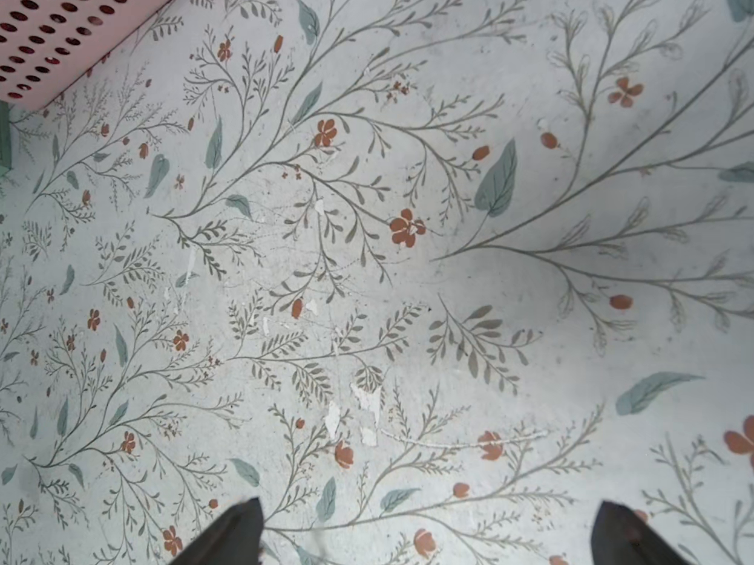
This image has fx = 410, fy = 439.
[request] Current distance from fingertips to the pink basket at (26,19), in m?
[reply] 0.406
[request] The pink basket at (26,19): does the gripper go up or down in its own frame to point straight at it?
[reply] up
